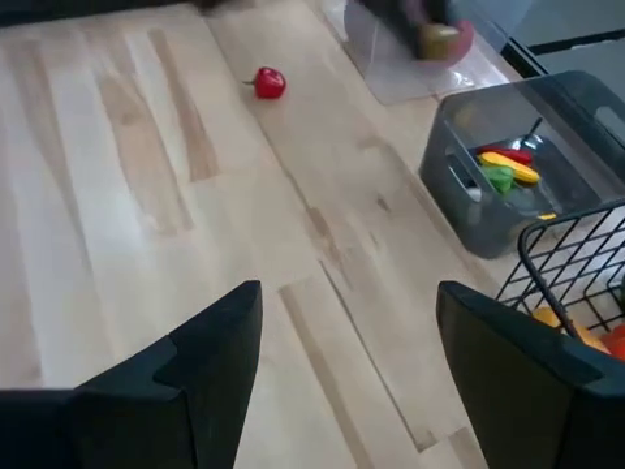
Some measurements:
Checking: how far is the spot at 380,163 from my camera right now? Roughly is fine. I'd estimate 44 cm.
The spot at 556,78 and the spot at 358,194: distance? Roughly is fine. I get 23 cm.
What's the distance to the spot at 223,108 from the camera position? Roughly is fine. About 45 cm from the camera.
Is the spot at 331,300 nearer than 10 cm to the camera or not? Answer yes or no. No.
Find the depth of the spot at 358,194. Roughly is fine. About 41 cm from the camera.
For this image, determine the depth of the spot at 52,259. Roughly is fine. The depth is 34 cm.
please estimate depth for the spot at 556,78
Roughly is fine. It's about 42 cm away.
